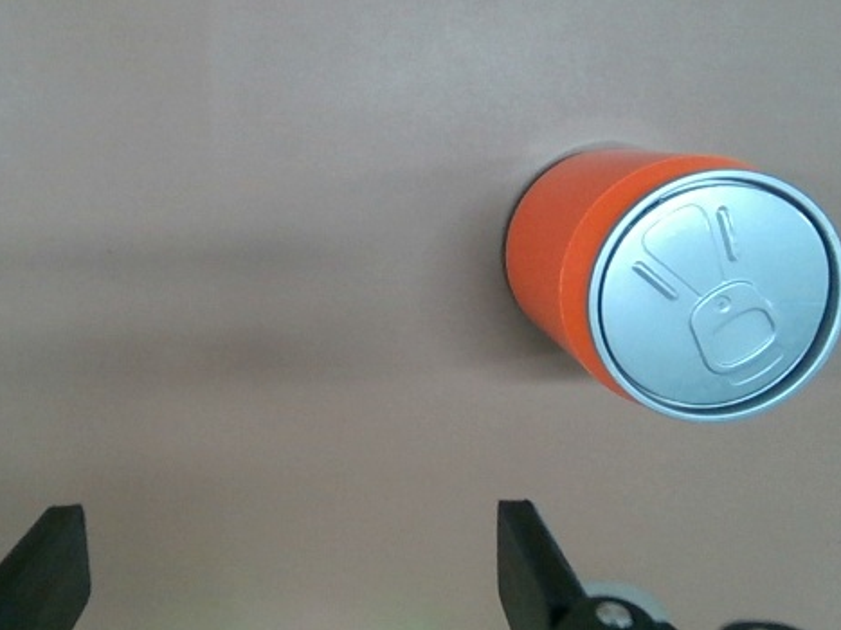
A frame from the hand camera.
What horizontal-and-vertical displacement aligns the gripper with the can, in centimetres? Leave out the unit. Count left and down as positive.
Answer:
(-23.1, -1.8)
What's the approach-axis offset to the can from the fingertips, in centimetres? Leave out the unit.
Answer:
27.4
